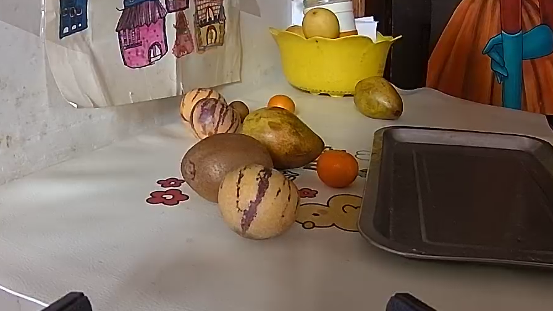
If I'm looking through this camera, how far away is the yellow bowl (centimeters)?
Answer: 66.3 cm
What's the striped pepino melon located at column 256, row 199's width (centimeters)?
Answer: 4.6 cm
Using depth, how far is the yellow bowl located at column 318, row 65 from the brown fruit located at column 219, row 154 (centimeters)?
Answer: 41.6 cm
